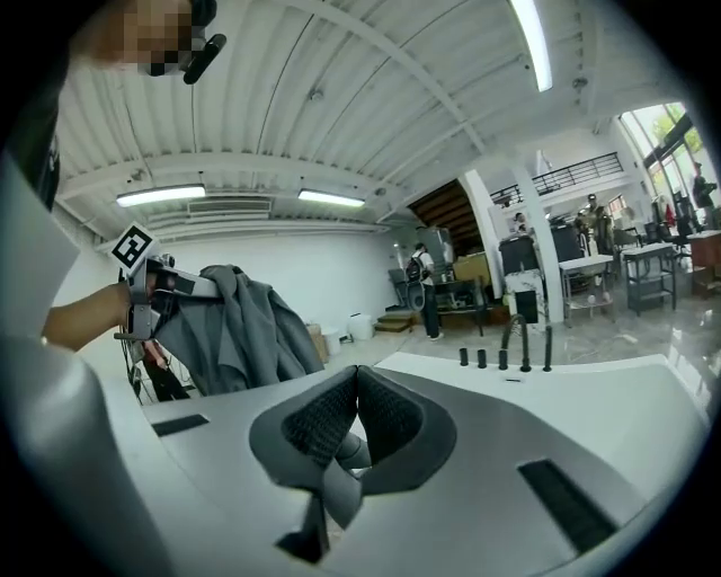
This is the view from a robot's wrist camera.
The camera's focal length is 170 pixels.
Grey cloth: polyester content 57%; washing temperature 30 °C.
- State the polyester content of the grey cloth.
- The grey cloth has a polyester content of 57%.
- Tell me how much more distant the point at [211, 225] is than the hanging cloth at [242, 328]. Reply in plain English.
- The difference in camera distance, the point at [211, 225] minus the hanging cloth at [242, 328], is 190 cm.
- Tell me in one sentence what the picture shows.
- A wide-angle view from a gripper shows a bright, white-walled workshop-like room, with a grey cloth held up on the left and a white counter with a dark tap on the right.
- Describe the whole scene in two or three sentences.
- The fisheye view looks past a gripper's dark, textured fingers into a large room with a white ribbed ceiling and long bright lights. On the left, an arm holds a device with a black-and-white marker, and a grey cloth hangs from it. To the right are a white counter with a curved dark tap, a person standing further back, tables and tall windows.
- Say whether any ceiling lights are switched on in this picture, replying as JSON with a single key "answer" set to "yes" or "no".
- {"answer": "yes"}
